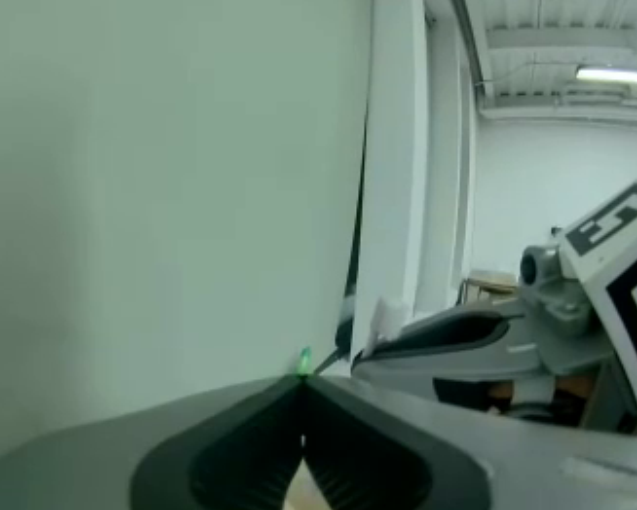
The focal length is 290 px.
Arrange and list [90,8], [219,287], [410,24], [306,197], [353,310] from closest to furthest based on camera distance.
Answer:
[90,8] → [219,287] → [306,197] → [410,24] → [353,310]

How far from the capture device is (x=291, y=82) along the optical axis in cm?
69.9

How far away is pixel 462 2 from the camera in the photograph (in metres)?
1.635

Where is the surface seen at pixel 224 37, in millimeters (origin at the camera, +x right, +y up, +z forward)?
(-189, 445, 498)

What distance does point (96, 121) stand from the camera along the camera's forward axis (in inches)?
13.39

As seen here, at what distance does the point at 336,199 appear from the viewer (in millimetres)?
1012

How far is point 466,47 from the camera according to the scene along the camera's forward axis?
2.195 meters

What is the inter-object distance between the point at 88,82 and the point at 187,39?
0.691 feet

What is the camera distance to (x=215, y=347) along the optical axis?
24.60 inches

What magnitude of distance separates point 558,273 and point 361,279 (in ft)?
3.545

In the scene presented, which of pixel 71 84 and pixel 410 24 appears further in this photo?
pixel 410 24

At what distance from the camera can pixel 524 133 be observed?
309.4 cm

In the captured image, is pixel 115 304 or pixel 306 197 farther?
pixel 306 197

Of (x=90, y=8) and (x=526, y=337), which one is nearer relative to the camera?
(x=526, y=337)

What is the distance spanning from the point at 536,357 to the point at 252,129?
65.1 centimetres

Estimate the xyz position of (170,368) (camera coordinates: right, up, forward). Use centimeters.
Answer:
(-28.9, -22.8, 52.4)

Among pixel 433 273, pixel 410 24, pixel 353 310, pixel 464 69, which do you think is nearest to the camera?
pixel 410 24

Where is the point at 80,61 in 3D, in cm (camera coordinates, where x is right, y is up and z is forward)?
(-33.7, 27.4, 29.6)

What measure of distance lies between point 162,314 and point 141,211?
0.191 metres

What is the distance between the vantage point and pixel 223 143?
0.554 meters

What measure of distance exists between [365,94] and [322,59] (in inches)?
13.18

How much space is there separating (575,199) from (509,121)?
1262 mm

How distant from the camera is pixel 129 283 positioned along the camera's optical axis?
43.2cm
